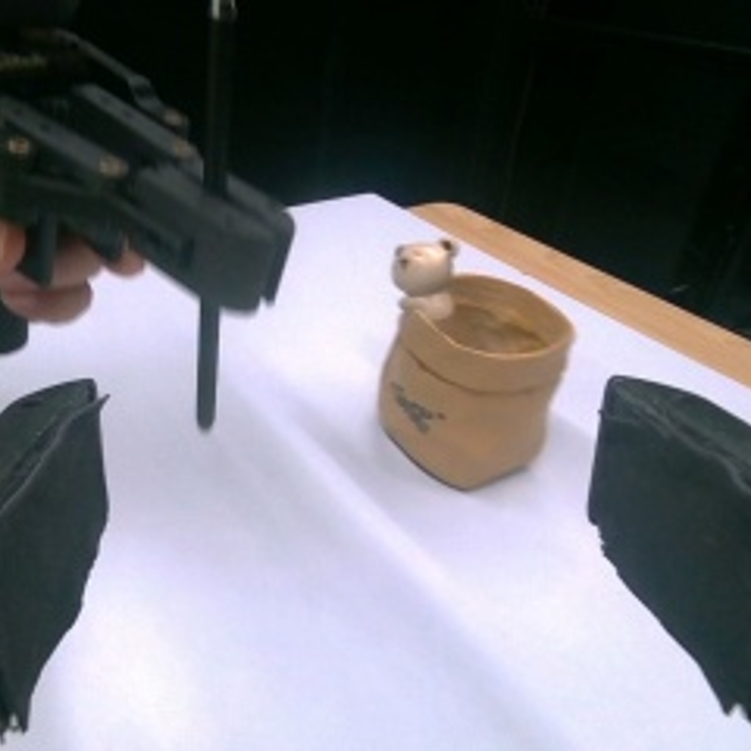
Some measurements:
### From the camera, how far is the pen holder?
283 millimeters.

### How wide must the gripper open to fit around the pen holder?
76 millimeters.

